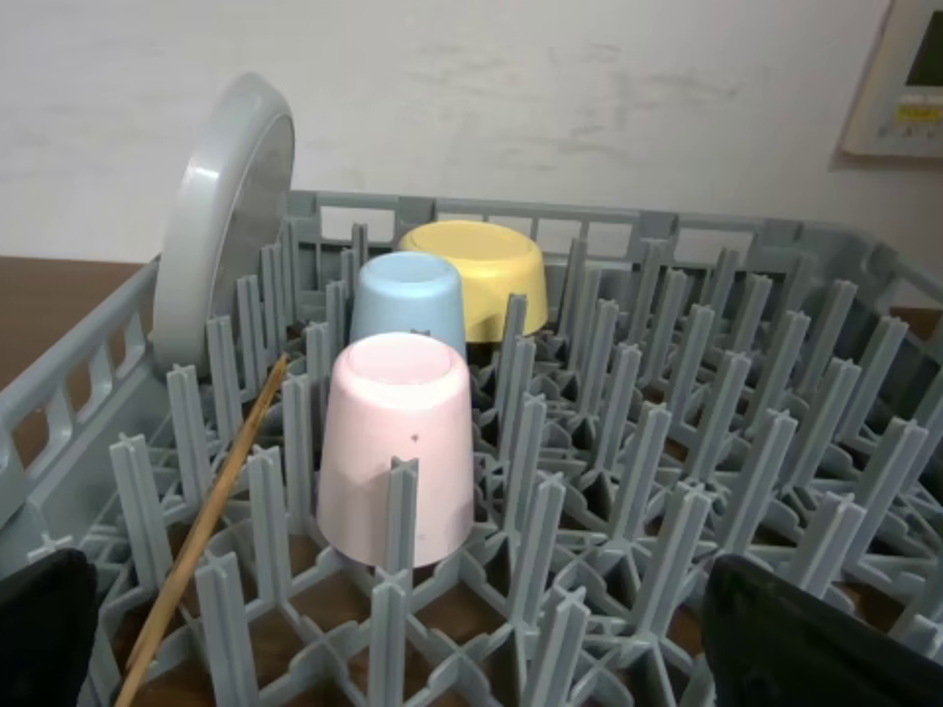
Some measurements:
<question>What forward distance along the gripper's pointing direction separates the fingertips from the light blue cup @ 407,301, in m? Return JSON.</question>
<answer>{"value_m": 0.241}</answer>
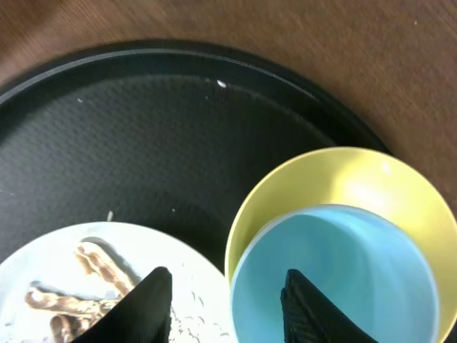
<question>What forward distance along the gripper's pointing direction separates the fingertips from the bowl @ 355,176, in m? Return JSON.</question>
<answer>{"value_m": 0.078}</answer>
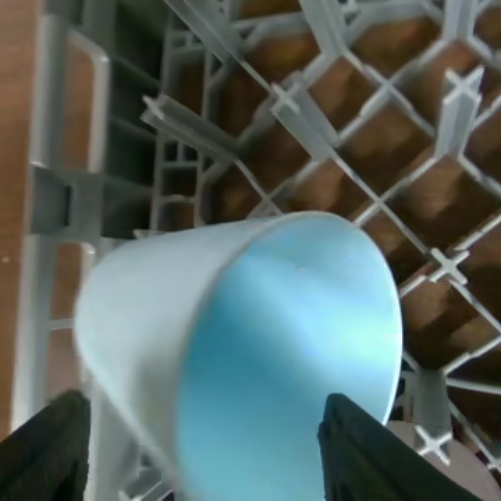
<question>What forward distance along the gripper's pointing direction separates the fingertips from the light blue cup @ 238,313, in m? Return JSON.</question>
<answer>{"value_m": 0.052}</answer>
